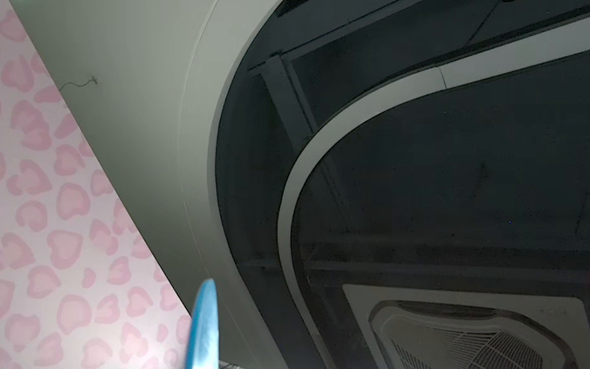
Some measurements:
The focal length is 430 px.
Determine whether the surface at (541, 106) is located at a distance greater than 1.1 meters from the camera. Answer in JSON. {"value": true}
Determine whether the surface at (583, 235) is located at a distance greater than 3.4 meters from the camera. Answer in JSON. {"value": false}
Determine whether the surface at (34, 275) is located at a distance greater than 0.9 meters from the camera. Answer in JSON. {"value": false}
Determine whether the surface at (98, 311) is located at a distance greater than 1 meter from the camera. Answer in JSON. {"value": false}
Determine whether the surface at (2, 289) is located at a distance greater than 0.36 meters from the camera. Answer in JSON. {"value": true}
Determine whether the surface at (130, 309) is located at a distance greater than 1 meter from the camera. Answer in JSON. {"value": false}
